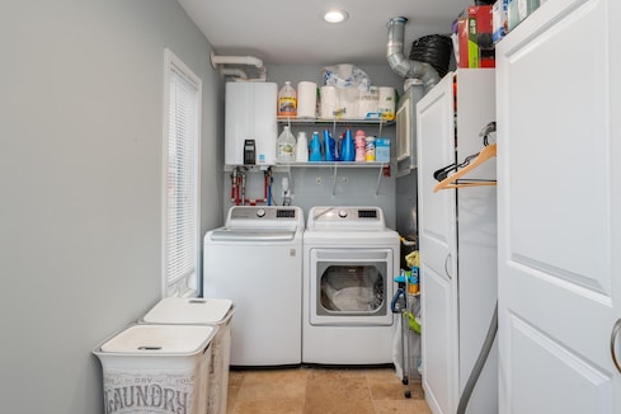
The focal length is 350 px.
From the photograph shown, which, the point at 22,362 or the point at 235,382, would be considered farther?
the point at 235,382

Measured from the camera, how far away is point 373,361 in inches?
101

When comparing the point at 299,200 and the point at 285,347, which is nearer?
the point at 285,347

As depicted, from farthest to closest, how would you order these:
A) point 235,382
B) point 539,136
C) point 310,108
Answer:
point 310,108 > point 235,382 > point 539,136

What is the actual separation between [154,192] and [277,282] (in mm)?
1075

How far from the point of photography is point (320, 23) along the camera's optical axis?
2.37 m

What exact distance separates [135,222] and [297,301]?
1.28m

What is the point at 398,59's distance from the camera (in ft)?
7.91

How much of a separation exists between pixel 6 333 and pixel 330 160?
232 centimetres

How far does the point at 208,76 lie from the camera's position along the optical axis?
2.78m

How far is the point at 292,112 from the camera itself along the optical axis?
295cm

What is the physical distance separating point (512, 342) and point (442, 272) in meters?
0.50

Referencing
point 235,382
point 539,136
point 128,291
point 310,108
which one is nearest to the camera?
point 539,136

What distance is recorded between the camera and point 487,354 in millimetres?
1417

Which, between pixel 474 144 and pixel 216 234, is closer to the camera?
pixel 474 144

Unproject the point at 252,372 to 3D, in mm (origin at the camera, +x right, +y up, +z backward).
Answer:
(-418, -1198, -2603)

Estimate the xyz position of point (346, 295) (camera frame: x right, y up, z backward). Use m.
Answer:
(0.28, -0.67, -2.67)

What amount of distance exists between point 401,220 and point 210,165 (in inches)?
66.6

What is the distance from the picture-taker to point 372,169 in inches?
127

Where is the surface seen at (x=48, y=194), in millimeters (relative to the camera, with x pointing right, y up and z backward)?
(-869, 43, -1201)

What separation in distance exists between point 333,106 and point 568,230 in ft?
7.43

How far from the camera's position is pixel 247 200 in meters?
3.26

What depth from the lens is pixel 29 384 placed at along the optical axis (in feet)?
3.78
